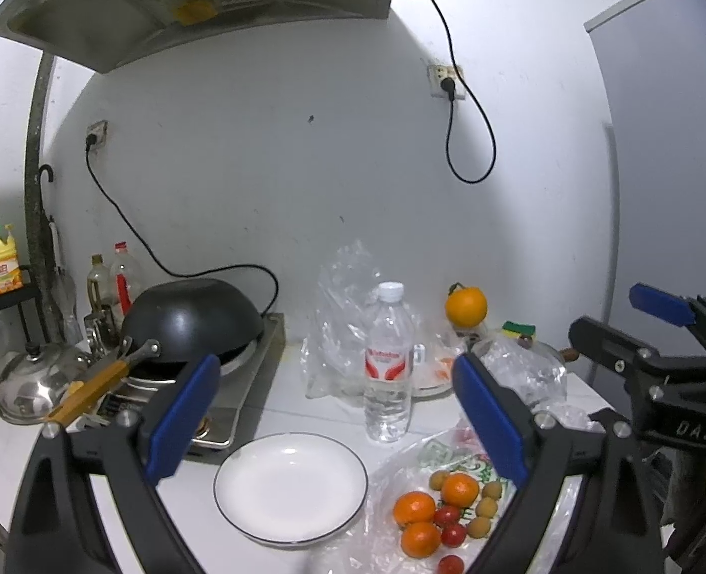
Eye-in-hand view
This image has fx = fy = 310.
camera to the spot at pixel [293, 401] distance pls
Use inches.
About 20.0 inches.
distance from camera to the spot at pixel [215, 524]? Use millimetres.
245 millimetres, roughly.
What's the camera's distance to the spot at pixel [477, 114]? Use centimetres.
Close to 62.3 centimetres.
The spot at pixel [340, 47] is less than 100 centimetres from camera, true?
Yes.
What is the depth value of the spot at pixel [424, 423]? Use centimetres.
About 44.0 centimetres.
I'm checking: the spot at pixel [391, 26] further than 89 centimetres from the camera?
No.
